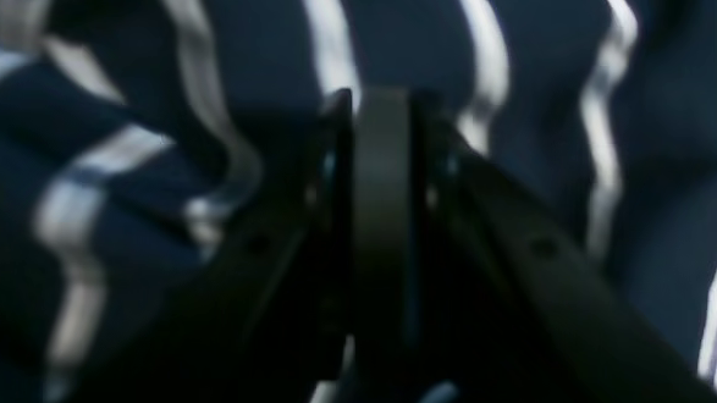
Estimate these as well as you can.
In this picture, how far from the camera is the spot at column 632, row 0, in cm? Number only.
12.4
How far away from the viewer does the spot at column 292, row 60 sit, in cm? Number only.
12.9
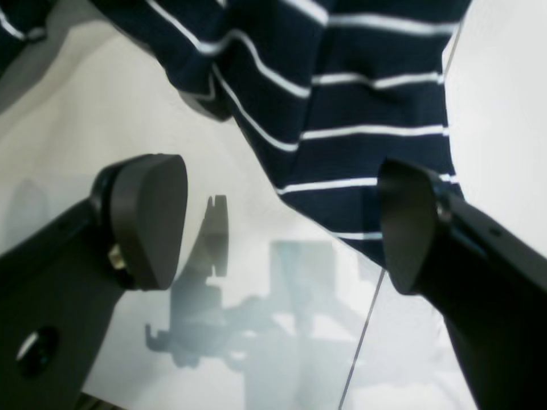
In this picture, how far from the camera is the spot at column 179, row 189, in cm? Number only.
10.0
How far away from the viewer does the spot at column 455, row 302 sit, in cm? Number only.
7.0
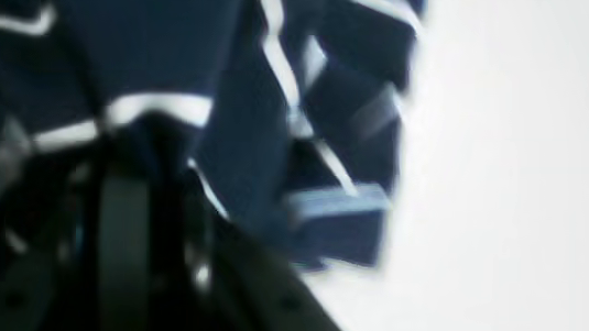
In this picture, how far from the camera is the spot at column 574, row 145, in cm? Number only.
22.0
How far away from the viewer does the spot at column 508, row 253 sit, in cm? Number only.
21.8
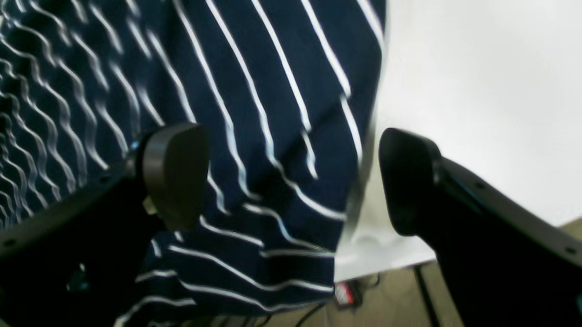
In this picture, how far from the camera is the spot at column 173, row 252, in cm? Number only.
20.9
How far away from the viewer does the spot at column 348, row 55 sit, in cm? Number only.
14.5
